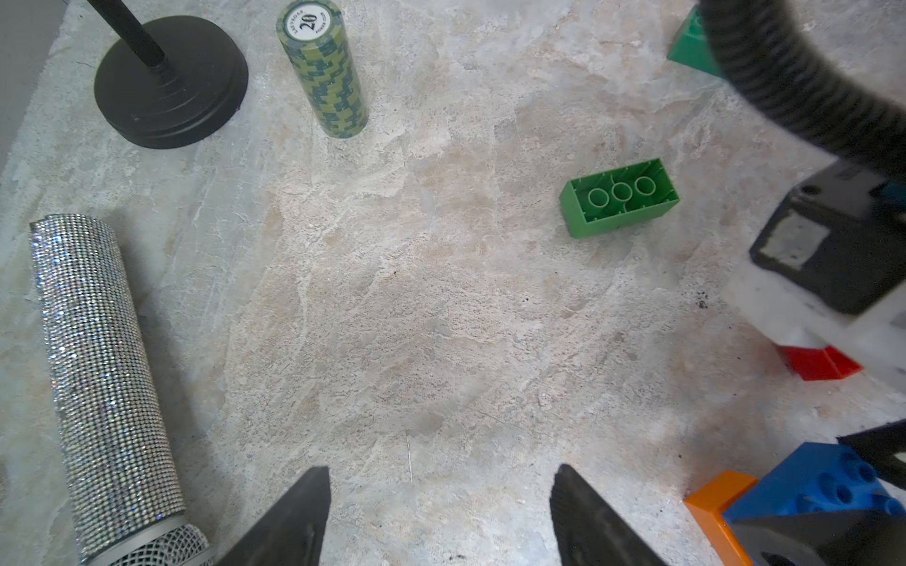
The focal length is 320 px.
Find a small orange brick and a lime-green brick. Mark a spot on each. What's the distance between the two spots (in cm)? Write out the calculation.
Small orange brick: at (712, 500), depth ≈ 16.1 cm
Lime-green brick: at (611, 199), depth ≈ 20.1 cm
Difference in the image plane ≈ 15.7 cm
Depth difference = 20.1 - 16.1 = 4.0 cm
Straight-line distance = sqrt(difference in the image plane^2 + depth difference^2) = sqrt(15.7^2 + 4.0^2) = 16.2 cm
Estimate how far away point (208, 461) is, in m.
0.184
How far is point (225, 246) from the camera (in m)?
0.221
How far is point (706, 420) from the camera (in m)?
0.183
